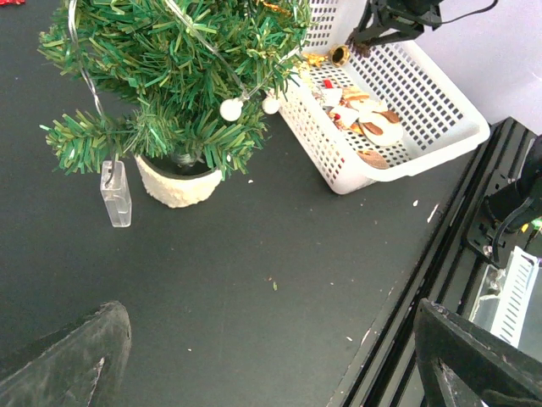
the pot at 178,191 camera depth: 344 millimetres
distance between the pot at 178,191 and the tree at 140,54: 158 millimetres
the white ball at 230,108 breadth: 15 millimetres
greater camera distance (the tree at 140,54, the basket at 445,127): the basket
the white ball at 230,108 camera depth: 235 millimetres
